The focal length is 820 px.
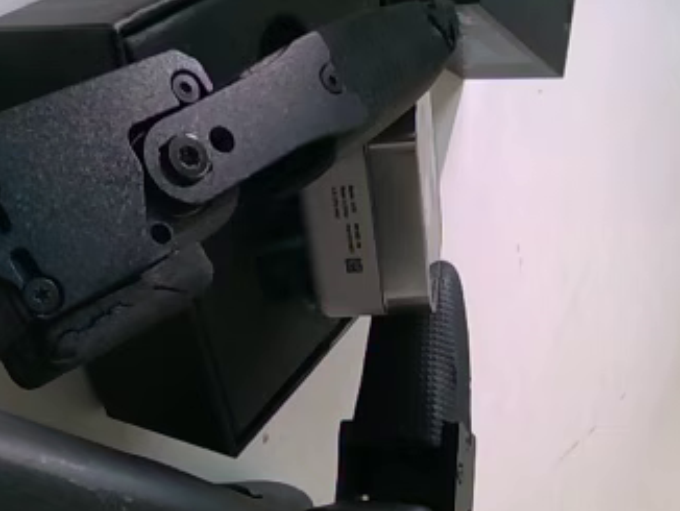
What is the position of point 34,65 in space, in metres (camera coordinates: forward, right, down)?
(0.131, -0.049, -0.030)

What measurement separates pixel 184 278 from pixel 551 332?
0.415 meters

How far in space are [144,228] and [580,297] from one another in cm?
46.7

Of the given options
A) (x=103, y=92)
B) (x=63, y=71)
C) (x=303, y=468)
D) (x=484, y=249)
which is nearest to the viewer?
(x=103, y=92)

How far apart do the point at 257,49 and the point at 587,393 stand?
475 millimetres

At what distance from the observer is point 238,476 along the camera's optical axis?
228 mm

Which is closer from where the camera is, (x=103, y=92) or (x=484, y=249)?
(x=103, y=92)

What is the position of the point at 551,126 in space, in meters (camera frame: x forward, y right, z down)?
(0.423, 0.105, -0.063)

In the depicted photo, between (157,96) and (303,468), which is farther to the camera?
(303,468)

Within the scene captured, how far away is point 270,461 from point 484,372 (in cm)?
17.5

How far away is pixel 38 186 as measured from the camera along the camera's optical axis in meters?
0.079

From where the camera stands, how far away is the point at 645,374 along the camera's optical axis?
2.434ft

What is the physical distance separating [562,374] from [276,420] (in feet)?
1.015

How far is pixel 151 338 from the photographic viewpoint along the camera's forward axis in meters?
0.153

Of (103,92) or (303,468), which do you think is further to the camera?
(303,468)

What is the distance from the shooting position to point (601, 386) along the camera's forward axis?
0.604 meters

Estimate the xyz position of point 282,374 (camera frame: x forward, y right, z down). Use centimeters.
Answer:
(16.8, -1.2, 2.5)

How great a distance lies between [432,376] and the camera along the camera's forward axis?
0.140 metres

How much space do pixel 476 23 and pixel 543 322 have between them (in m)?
0.242

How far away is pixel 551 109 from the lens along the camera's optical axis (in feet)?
1.376

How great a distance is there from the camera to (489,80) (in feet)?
1.130

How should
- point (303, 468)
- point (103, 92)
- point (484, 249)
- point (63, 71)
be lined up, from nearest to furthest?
1. point (103, 92)
2. point (63, 71)
3. point (303, 468)
4. point (484, 249)

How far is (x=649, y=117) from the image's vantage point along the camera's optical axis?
0.605m
